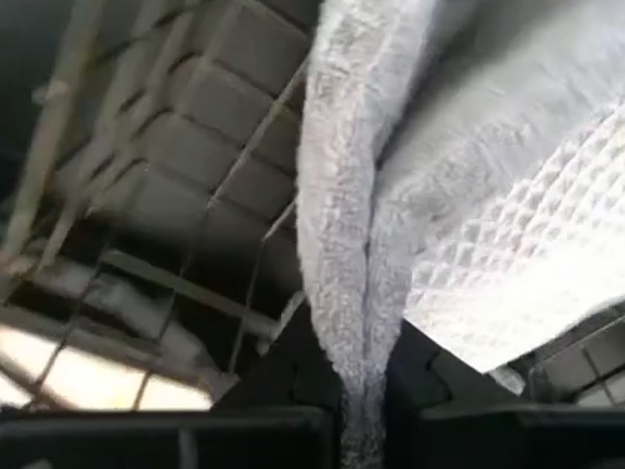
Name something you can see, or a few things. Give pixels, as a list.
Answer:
- pale grey-white towel (531,180)

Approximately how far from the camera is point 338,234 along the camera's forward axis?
82mm

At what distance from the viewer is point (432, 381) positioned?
0.214 feet

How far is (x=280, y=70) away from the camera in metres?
0.168

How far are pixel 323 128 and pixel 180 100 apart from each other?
0.354 feet

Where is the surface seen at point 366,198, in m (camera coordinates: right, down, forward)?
(0.009, -0.006, 0.084)

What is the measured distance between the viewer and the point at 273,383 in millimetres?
64

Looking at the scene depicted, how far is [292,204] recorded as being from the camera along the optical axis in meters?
0.207

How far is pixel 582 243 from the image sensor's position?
0.153 metres

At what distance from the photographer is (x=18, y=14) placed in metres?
0.156

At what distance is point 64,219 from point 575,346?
0.265 metres

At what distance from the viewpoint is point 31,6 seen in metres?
0.155

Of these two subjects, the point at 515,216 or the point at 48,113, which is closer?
the point at 515,216

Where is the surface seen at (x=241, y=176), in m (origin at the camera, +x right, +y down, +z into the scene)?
(-0.029, -0.024, 0.197)

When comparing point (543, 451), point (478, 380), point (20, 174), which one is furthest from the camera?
point (20, 174)

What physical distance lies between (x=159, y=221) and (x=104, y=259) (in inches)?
1.20

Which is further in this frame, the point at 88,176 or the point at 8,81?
the point at 88,176

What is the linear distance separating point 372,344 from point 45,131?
16.8cm
